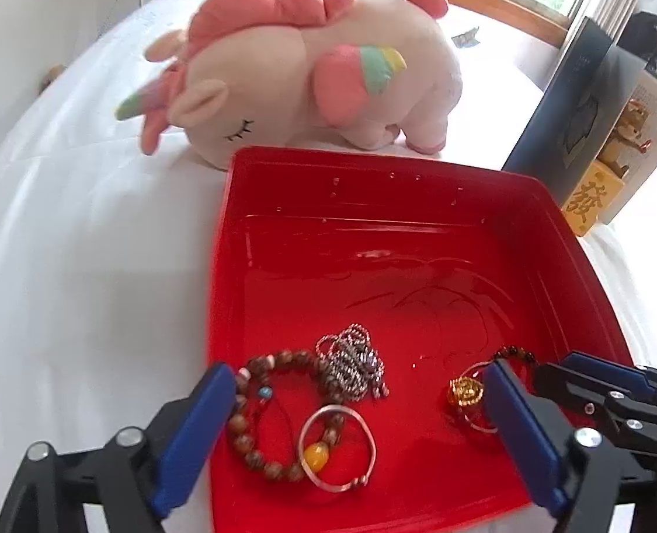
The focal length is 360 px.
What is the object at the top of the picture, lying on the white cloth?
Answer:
It is a pink plush unicorn.
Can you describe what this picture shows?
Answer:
A robot's gripper is held over a red tray of bracelets and other jewelry on a white cloth, with a pink unicorn plush behind it.
depth of point 295,361
Answer:
20.6 centimetres
Is the camera closer to the red tray at 387,193 than to the gold pendant at 466,395? (Y/N)
Answer:
N
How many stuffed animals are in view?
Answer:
There is one stuffed animal in view.
Say how far the amber bead at 316,458 is from the red tray at 387,193.
Answer:
19.3 centimetres
Which of the two, the pink unicorn plush at 311,71 or the amber bead at 316,458, is further from the camera?
Answer:
the pink unicorn plush
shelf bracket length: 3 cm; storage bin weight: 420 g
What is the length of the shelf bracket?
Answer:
The shelf bracket is 3 cm long.
